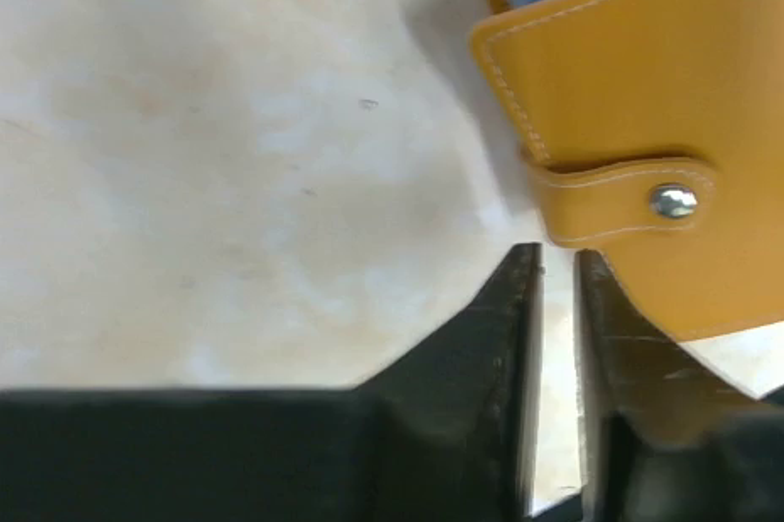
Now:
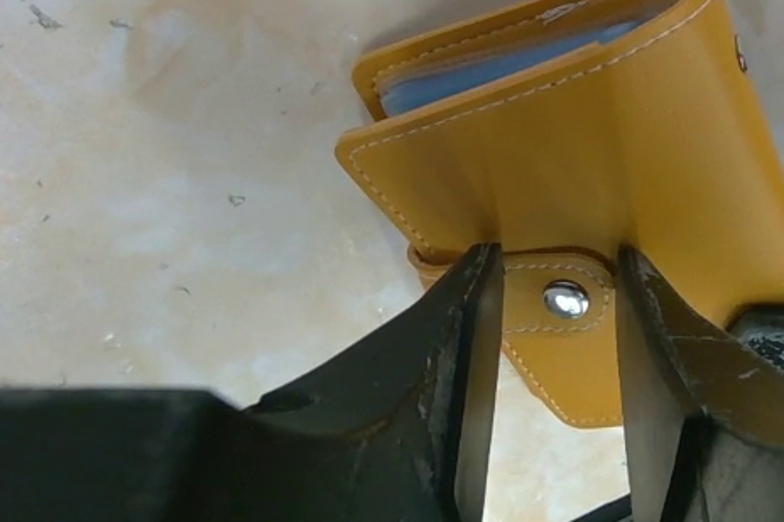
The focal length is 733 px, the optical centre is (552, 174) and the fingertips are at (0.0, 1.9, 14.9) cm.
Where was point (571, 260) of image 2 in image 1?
[679, 164]
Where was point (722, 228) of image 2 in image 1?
out of view
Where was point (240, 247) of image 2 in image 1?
[365, 153]
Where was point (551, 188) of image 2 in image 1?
[670, 81]
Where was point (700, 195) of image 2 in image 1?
out of view
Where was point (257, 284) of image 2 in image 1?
[376, 193]
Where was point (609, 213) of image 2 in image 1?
[720, 110]
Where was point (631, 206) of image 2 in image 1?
[742, 103]
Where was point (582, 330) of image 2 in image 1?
[687, 229]
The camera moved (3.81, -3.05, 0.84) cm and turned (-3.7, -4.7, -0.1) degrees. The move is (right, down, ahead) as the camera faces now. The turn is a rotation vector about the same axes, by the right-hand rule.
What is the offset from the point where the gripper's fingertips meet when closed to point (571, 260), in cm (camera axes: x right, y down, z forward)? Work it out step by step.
In image 1: (679, 164)
Lens distortion: small
Corrected for the turn = (679, 164) rotated by (3.7, 4.7, 0.1) degrees = (743, 116)
Parallax in x = 743 − 571 = 172 px
Pixels from centre = 743 − 552 = 191 px
Depth = (focal length × move right − pixels from centre × move ahead) / parallax = (733 × 3.81 − 191 × 0.84) / 172 = (2792.73 − 160.44) / 172 = 2632.29 / 172 = 15.3 cm
Right of the camera = (x − centre x) × depth / focal length = (571 − 552) × 15.3 / 733 = 0.4 cm
Down from the camera = (y − centre y) × depth / focal length = (260 − 174) × 15.3 / 733 = 1.8 cm
From the fingertips = (right, down, depth) − fingertips = (0.4, 1.8, 15.3) − (0.0, 1.9, 14.9) = (0.4, -0.1, 0.4) cm
Would closing now pinch that exact spot? yes
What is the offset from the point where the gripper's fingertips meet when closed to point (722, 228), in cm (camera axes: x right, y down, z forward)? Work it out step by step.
In image 1: out of view, so can't triangulate
Estimated depth ≈ 13.8 cm
Right of the camera = (x − centre x) × depth / focal length = (722 − 552) × 13.8 / 733 = 3.2 cm
Down from the camera = (y − centre y) × depth / focal length = (228 − 174) × 13.8 / 733 = 1.0 cm
From the fingertips = (right, down, depth) − fingertips = (3.2, 1.0, 13.8) − (0.0, 1.9, 14.9) = (3.2, -0.9, -1.1) cm
Would closing now pinch that exact spot? maybe
